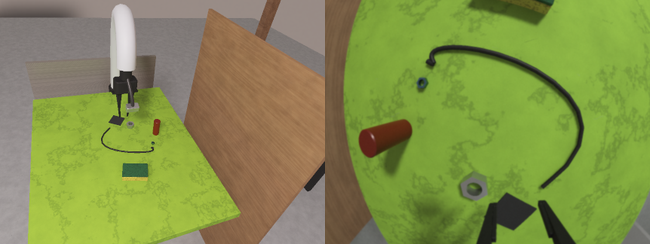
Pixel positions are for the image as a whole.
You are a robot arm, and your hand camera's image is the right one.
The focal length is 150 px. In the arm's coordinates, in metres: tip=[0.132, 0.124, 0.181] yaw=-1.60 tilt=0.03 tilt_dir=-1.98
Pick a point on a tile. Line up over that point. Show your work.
Tile: at (512, 211)
Spot straight below the gripper: (507, 155)
Error right in the picture ≈ 0.008 m
Error up in the picture ≈ -0.091 m
Picture right, in the arm's axes = (cos(yaw), sin(yaw)) = (cos(-1.60), sin(-1.60)) = (-0.029, -1.000)
Picture up, in the arm's axes = (-sin(yaw), cos(yaw)) = (1.000, -0.029)
Move = error right × picture right + error up × picture up = 0.008 × (-0.029, -1.000) + (-0.091) × (1.000, -0.029) = (-0.091, -0.005) m
New position = tip + move = (0.132, 0.124) + (-0.091, -0.005) = (0.041, 0.119) m
Distance to move = √((-0.091)² + (-0.005)²) = 0.091 m
Lined up already (within 0.02 m)? 0.091 ≥ 0.02, so no
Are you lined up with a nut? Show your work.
Nut: at (473, 191)
Spot straight below the gripper: (507, 155)
Error right in the picture ≈ -0.047 m
Error up in the picture ≈ -0.048 m
Picture right, in the arm's axes = (cos(yaw), sin(yaw)) = (cos(-1.60), sin(-1.60)) = (-0.029, -1.000)
Picture up, in the arm's axes = (-sin(yaw), cos(yaw)) = (1.000, -0.029)
Move = error right × picture right + error up × picture up = -0.047 × (-0.029, -1.000) + (-0.048) × (1.000, -0.029) = (-0.047, 0.048) m
New position = tip + move = (0.132, 0.124) + (-0.047, 0.048) = (0.085, 0.172) m
Distance to move = √((-0.047)² + 0.048²) = 0.067 m
Lined up (within 0.02 m)? 0.067 ≥ 0.02, so no
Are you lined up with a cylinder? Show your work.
Cylinder: at (384, 137)
Spot straight below the gripper: (507, 155)
Error right in the picture ≈ -0.125 m
Error up in the picture ≈ 0.040 m
Picture right, in the arm's axes = (cos(yaw), sin(yaw)) = (cos(-1.60), sin(-1.60)) = (-0.029, -1.000)
Picture up, in the arm's axes = (-sin(yaw), cos(yaw)) = (1.000, -0.029)
Move = error right × picture right + error up × picture up = -0.125 × (-0.029, -1.000) + 0.040 × (1.000, -0.029) = (0.044, 0.124) m
New position = tip + move = (0.132, 0.124) + (0.044, 0.124) = (0.176, 0.248) m
Distance to move = √(0.044² + 0.124²) = 0.132 m
Lined up (within 0.02 m)? 0.132 ≥ 0.02, so no
